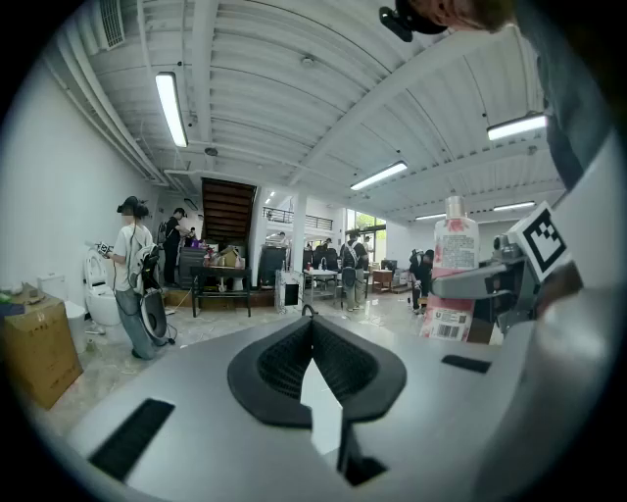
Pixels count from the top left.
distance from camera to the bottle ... 0.15m
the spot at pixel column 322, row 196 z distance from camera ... 3.62m
